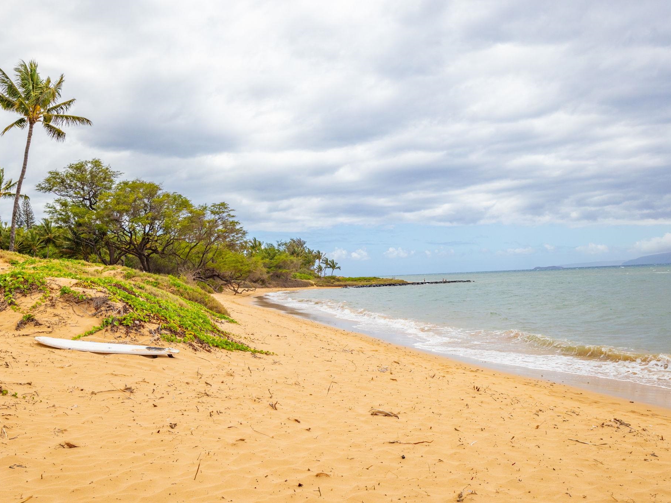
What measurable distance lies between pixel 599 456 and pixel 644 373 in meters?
7.29

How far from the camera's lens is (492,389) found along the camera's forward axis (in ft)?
27.0

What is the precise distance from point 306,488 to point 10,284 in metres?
9.10

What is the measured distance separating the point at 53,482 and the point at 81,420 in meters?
1.40

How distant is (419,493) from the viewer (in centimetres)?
392

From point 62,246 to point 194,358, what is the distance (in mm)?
40667

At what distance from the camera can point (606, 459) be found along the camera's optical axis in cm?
493

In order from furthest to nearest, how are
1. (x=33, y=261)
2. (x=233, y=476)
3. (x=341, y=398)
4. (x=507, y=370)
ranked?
(x=33, y=261)
(x=507, y=370)
(x=341, y=398)
(x=233, y=476)

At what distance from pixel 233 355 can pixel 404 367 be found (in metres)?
4.01

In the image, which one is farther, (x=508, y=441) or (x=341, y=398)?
(x=341, y=398)

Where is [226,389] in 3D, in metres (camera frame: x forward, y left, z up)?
(6.62, 1.74, -2.21)

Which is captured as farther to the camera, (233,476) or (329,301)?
(329,301)

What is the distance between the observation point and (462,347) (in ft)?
47.6

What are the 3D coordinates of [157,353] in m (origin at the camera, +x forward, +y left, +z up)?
(7.79, 3.34, -1.91)

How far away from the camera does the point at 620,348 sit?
12856mm

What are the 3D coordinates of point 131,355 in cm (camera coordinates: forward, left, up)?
(762, 373, -192)

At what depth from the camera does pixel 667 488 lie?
169 inches

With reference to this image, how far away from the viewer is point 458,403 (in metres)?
6.98

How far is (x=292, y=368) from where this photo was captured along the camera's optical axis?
870cm

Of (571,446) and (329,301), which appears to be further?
(329,301)

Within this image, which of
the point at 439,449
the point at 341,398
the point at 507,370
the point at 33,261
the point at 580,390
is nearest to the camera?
the point at 439,449

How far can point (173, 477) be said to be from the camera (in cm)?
393

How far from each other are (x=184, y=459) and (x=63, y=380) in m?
3.06
